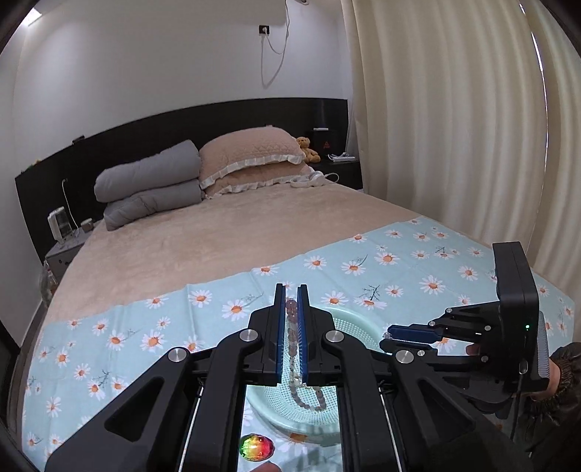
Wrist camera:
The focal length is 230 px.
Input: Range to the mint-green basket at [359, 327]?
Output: 0.321 m
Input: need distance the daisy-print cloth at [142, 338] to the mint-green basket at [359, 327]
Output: 0.424 m
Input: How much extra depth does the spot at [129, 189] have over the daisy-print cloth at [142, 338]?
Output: 0.597 m
